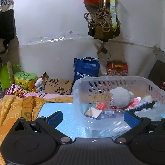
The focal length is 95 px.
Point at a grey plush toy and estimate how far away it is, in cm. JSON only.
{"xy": [121, 97], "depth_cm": 31.0}
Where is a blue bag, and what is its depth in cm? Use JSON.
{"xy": [86, 69], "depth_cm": 90.8}
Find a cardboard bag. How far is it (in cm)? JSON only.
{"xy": [58, 86], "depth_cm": 100.1}
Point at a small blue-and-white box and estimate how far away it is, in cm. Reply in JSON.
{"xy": [93, 113], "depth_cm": 27.3}
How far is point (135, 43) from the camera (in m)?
0.97
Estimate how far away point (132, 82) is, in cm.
34.8
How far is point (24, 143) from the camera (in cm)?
4.3
